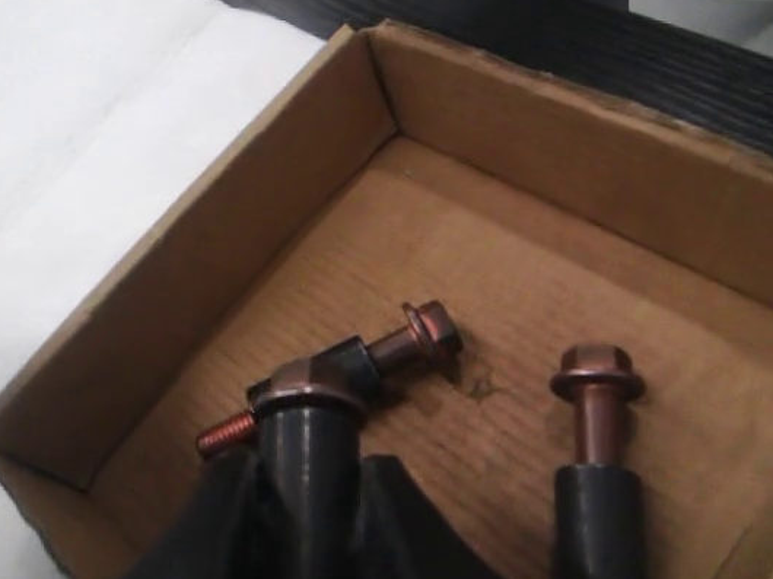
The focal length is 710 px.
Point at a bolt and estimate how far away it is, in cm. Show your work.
Pixel: (595, 378)
Endpoints: (583, 345), (621, 454)
Span in the image = sqrt((621 - 583)**2 + (454 - 345)**2) = 115 px
Real span ~ 2.6 cm
Distance from the camera = focal length * real span / span in the image = 710 * 2.6 / 115 = 16.1 cm
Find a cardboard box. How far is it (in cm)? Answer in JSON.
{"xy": [420, 168], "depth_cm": 22.8}
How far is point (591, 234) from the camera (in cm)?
20.1
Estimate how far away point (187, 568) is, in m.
0.081
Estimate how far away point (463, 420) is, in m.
0.187
